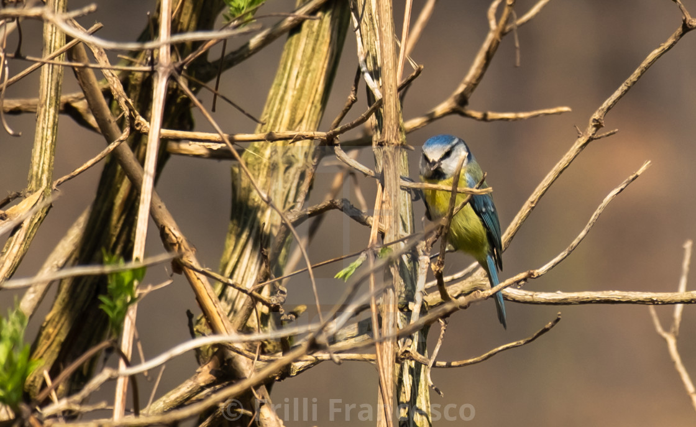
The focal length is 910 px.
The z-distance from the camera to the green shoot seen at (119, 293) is 41.9 cm.
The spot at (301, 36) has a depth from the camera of 61.7 cm.
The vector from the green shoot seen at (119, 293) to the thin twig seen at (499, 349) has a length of 23.5 cm.
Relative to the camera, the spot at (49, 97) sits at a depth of 52.2 cm.
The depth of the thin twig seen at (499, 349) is 54.2 cm.
